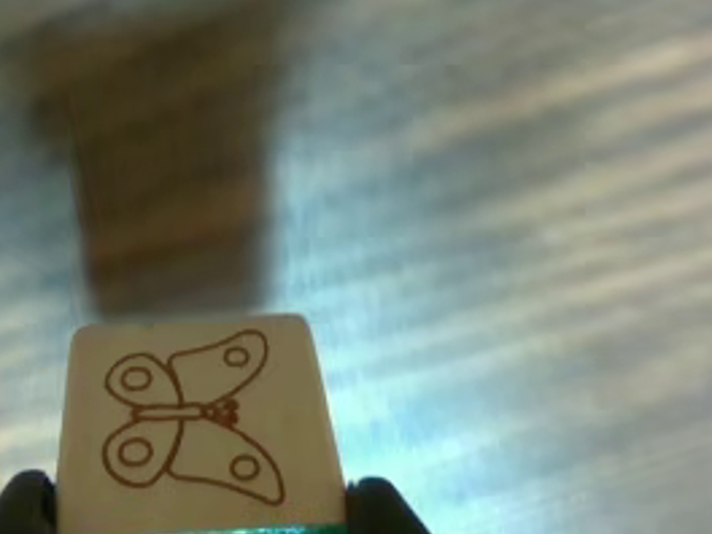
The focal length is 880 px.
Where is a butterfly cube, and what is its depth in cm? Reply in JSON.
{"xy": [200, 470], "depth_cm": 8.9}
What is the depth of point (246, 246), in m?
0.12
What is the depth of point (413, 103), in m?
0.11
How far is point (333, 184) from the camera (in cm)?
11.8
